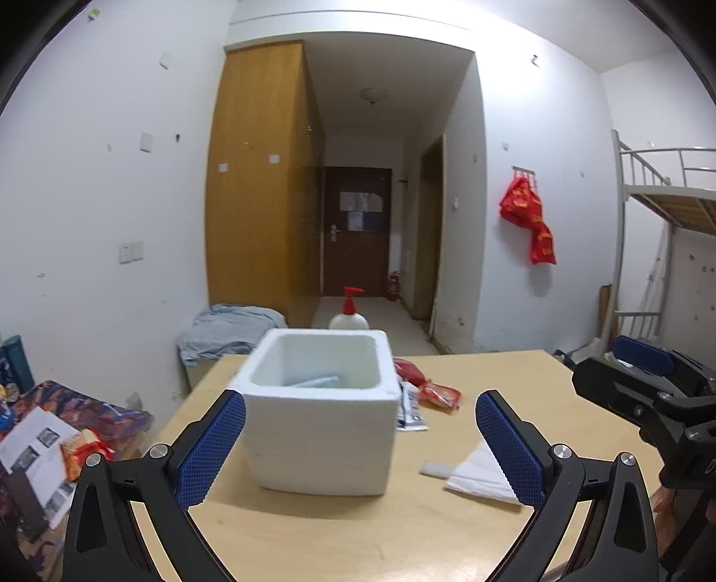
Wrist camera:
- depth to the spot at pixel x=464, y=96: 1.58 m
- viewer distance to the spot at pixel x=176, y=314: 1.32 m
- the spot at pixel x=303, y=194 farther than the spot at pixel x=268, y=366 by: 1.86 m
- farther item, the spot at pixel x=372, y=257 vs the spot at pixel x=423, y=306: the spot at pixel x=372, y=257
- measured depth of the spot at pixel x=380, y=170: 3.86 m
